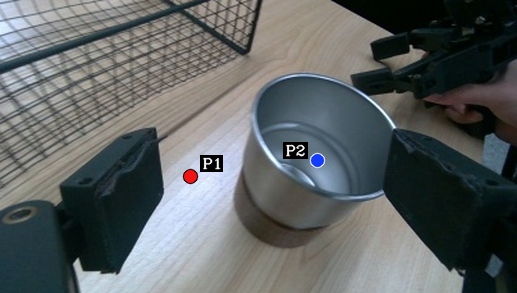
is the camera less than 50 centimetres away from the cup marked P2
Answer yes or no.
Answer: Yes
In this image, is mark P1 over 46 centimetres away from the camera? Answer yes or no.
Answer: No
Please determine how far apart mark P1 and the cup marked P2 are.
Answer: 9.0 centimetres
